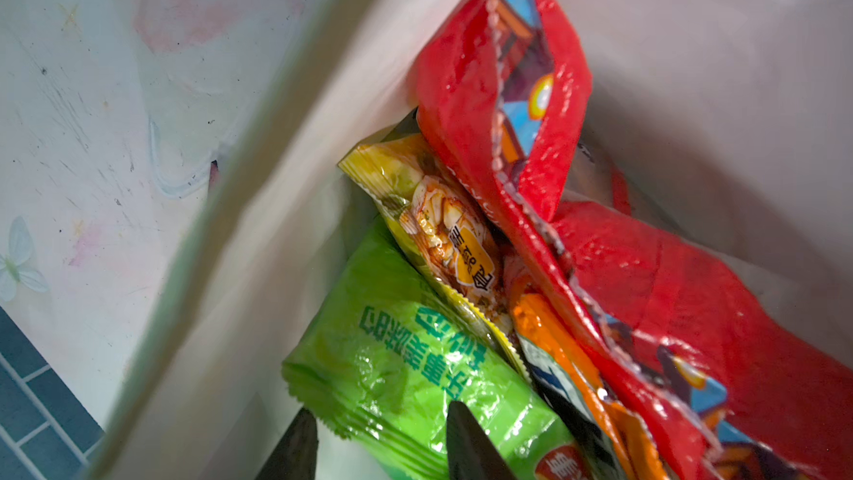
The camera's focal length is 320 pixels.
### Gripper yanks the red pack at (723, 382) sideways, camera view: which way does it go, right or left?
left

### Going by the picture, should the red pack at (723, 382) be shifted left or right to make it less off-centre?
left

